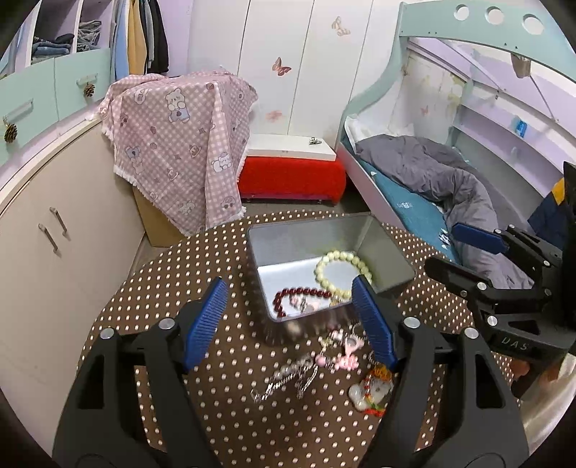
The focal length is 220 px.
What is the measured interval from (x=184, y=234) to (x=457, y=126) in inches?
88.97

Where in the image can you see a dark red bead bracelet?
(299, 295)

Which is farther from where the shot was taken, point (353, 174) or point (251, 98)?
point (353, 174)

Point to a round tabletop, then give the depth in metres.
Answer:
(151, 288), 0.199 metres

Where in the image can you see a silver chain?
[284, 382]

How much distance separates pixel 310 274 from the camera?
0.248m

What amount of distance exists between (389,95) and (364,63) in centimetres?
31.8

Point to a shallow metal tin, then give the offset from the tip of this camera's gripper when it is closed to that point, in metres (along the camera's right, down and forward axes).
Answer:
[310,234], offset (0.022, -0.023, 0.101)

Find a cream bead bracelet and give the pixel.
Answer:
(340,268)

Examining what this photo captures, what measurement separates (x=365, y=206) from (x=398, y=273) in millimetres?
1486

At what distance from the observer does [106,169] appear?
0.614 metres

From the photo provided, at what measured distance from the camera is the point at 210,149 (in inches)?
28.45

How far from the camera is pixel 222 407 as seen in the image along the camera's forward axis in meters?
0.128

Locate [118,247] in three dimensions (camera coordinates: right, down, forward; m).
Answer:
(-0.740, 0.109, 0.754)

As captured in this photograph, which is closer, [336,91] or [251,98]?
[251,98]

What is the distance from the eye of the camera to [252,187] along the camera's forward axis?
1.341 m

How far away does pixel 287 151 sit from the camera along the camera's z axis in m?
1.280

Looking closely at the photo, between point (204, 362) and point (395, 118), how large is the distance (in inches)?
73.27

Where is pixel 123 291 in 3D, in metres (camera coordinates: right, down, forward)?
(-0.183, 0.076, 0.188)

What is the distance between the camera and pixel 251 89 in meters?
1.132

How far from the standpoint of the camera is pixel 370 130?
1.420 m

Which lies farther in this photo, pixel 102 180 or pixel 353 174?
pixel 353 174
